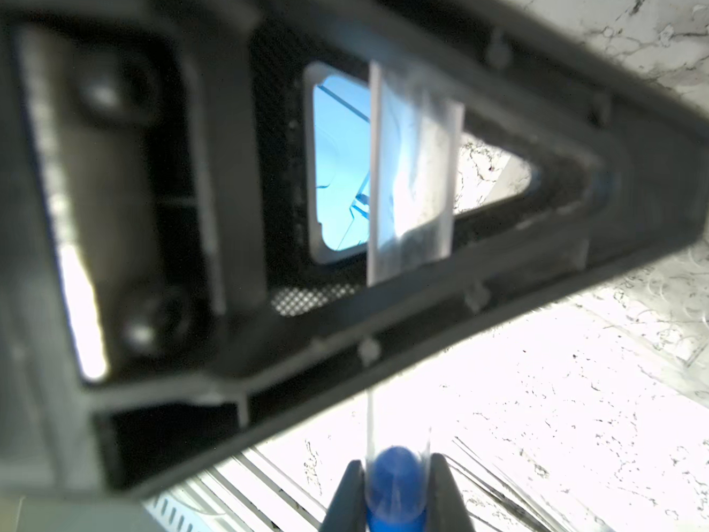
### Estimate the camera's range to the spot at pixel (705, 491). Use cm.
around 16.8 cm

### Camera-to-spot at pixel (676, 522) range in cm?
around 17.4 cm

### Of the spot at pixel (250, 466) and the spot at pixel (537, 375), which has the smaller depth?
the spot at pixel (537, 375)

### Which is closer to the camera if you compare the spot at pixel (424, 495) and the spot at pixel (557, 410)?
the spot at pixel (424, 495)

